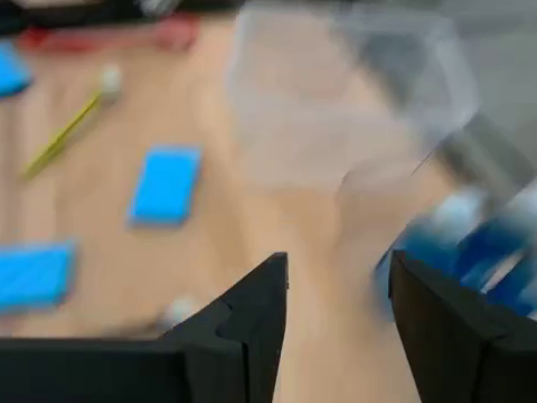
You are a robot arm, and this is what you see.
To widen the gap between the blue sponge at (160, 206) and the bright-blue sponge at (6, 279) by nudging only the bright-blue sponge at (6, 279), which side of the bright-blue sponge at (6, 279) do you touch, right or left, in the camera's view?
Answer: right
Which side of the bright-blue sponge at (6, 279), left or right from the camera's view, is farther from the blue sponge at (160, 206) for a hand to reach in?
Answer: left
